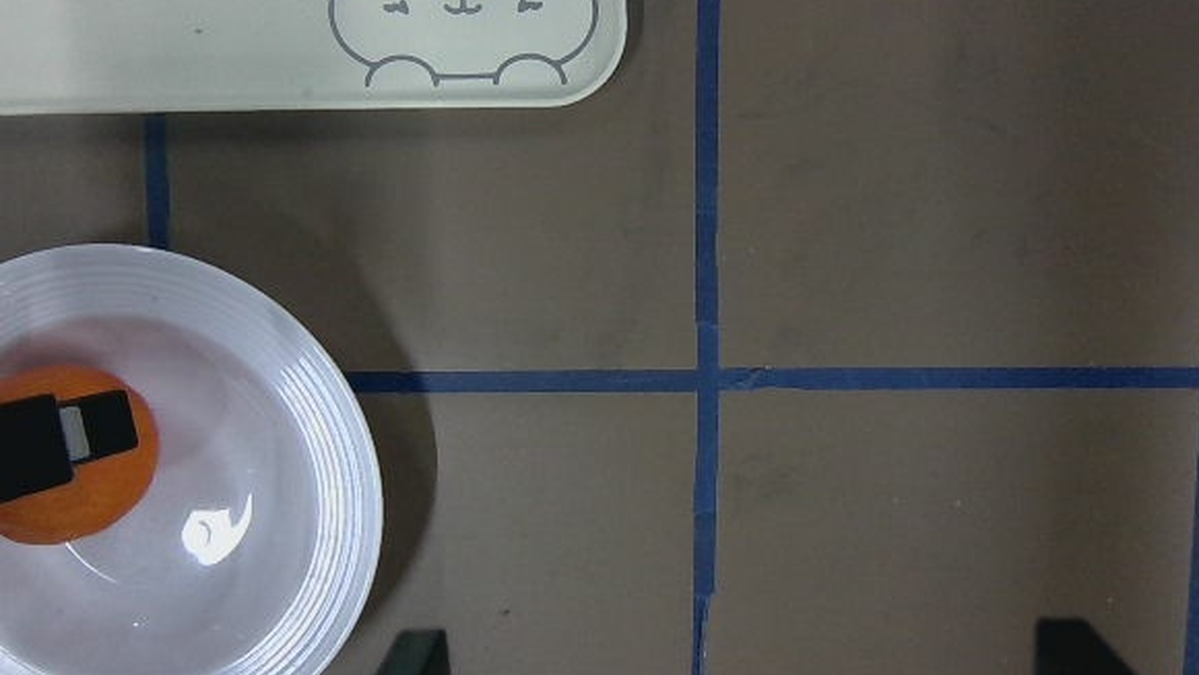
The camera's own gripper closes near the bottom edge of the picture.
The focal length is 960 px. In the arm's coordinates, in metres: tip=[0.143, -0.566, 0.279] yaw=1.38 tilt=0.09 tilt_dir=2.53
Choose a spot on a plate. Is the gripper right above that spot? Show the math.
Plate: pixel (161, 630)
Spot straight below the gripper: (672, 405)
Error right in the image ≈ -0.232 m
Error up in the image ≈ -0.094 m
Image right, in the arm's axes = (cos(yaw), sin(yaw)) = (cos(1.38), sin(1.38)) = (0.190, 0.982)
Image up, in the arm's axes = (-sin(yaw), cos(yaw)) = (-0.982, 0.190)
Move = error right * image right + error up * image up = -0.232 * (0.190, 0.982) + (-0.094) * (-0.982, 0.190) = (0.048, -0.246) m
New position = tip + move = (0.143, -0.566) + (0.048, -0.246) = (0.191, -0.812) m
Length of the move = sqrt(0.048^2 + (-0.246)^2) = 0.251 m
Lined up (within 0.02 m)? 0.251 >= 0.02, so no
